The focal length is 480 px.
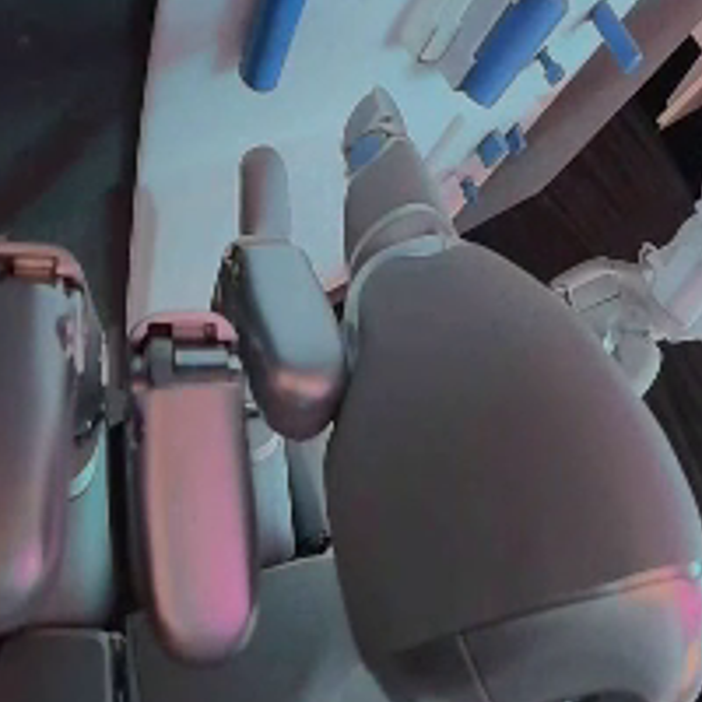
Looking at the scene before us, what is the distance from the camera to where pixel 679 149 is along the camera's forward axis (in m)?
2.036

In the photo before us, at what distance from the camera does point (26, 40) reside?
3.64 inches

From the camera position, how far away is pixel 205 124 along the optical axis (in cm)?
15.9

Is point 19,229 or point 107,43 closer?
point 107,43

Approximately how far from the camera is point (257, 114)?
0.571ft

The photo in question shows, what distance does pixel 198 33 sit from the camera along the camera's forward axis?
123 millimetres

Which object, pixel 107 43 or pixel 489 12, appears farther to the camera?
pixel 489 12

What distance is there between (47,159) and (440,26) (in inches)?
6.11

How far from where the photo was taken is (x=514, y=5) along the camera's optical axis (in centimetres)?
17.4

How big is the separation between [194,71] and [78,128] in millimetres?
40

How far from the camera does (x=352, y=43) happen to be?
171 mm

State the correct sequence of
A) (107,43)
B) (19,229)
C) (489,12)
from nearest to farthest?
(107,43) < (19,229) < (489,12)

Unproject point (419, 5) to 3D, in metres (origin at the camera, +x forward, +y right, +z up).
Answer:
(0.171, 0.028, 0.114)

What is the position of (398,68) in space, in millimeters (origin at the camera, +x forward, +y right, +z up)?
(206, 22, 107)

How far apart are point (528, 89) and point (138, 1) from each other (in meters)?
0.294

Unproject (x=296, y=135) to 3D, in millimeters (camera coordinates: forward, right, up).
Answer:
(203, -25, 78)

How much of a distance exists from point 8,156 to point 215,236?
0.400 ft

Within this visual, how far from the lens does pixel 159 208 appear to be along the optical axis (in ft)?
0.600

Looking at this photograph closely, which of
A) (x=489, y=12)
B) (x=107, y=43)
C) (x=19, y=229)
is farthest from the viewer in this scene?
(x=489, y=12)

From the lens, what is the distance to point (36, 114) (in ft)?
0.368

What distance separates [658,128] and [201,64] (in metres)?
2.637

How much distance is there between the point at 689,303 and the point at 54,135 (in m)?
0.411
